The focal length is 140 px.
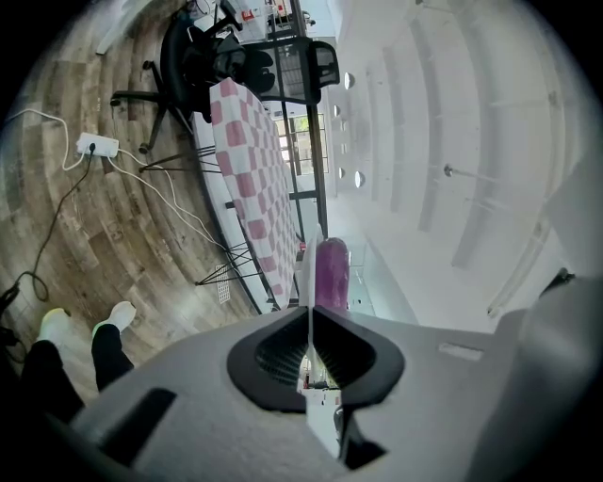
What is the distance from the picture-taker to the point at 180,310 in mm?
816

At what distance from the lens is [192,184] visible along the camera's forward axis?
100.4 centimetres

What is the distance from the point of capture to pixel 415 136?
2901 mm

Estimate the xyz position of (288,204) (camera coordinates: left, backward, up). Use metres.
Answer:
(0.132, -1.137, 0.288)

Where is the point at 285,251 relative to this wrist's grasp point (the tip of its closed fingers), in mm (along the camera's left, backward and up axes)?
(138, -812, -26)

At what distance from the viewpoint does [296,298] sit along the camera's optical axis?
2.087 metres

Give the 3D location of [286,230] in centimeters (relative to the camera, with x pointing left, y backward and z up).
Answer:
(13.0, -101.8, 7.0)

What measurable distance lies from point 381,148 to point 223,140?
616.5 cm

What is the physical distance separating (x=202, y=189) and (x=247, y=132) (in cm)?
98.9

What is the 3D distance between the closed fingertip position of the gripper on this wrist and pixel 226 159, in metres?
0.564

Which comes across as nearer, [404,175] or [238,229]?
[238,229]

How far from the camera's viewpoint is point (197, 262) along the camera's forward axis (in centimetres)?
106.0

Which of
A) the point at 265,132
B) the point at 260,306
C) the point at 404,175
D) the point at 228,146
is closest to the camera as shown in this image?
the point at 228,146

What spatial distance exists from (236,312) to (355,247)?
472.9cm

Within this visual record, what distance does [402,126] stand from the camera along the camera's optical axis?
127.26 inches

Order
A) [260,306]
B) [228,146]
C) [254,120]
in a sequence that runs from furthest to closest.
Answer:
[260,306], [254,120], [228,146]

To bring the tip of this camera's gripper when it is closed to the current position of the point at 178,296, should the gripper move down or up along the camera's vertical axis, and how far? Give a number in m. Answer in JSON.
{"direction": "down", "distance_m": 0.374}

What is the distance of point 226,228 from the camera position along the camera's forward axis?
1.380 metres

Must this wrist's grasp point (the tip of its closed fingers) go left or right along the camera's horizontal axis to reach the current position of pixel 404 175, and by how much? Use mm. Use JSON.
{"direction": "right", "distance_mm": 3124}

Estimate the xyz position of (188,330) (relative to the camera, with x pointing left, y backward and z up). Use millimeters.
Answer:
(939, -842, -741)

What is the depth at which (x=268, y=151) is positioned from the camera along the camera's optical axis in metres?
0.705

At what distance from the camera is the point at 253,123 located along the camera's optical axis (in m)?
0.500

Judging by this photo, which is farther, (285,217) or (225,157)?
(285,217)

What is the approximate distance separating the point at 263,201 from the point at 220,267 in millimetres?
1115

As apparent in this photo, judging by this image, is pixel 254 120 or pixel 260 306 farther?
pixel 260 306

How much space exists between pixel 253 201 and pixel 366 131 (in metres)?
7.123

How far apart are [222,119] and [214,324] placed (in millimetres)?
1611
